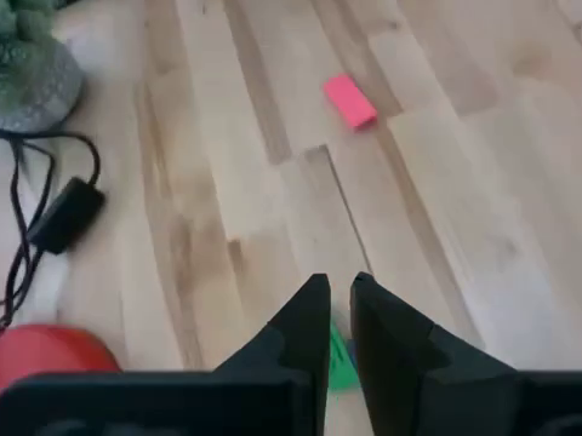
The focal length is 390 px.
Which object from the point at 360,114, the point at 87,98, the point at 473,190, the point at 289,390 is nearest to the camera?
the point at 289,390

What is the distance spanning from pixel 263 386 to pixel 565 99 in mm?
280

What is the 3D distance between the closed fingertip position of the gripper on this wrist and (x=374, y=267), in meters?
0.136

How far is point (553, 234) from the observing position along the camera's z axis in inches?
8.47

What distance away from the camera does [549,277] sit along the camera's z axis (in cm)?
20.9

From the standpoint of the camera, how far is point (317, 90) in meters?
0.293

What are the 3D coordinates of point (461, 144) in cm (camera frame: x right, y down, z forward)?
(10.9, -4.7, 24.8)

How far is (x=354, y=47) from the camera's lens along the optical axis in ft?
0.972

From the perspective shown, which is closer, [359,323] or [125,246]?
[359,323]

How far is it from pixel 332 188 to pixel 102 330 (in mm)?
191

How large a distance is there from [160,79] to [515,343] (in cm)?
33.1

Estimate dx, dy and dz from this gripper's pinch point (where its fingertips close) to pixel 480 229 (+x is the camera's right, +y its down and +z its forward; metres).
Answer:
(0.098, -0.013, 0.119)

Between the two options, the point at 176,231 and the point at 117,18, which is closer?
the point at 176,231

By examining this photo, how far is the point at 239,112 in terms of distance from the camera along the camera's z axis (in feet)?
1.012

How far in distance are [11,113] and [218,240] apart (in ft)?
0.661

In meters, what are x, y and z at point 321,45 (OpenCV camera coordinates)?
(0.024, -0.134, 0.306)

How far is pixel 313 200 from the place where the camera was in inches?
10.45

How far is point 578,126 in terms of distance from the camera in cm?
23.0

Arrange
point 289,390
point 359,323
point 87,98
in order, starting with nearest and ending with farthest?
1. point 289,390
2. point 359,323
3. point 87,98

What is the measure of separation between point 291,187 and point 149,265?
0.386 ft

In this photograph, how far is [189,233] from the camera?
286mm

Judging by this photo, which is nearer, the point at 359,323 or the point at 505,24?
the point at 359,323

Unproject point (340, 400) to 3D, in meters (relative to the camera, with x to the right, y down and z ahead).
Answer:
(0.028, 0.103, 0.220)

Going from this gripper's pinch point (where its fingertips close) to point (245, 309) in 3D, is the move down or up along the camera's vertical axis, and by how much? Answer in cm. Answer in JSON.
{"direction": "down", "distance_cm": 3.9}

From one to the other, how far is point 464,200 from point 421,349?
19.4cm

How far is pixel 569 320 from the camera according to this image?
0.200 meters

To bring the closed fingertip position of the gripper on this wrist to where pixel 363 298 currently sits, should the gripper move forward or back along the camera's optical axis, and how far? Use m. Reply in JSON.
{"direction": "back", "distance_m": 0.022}
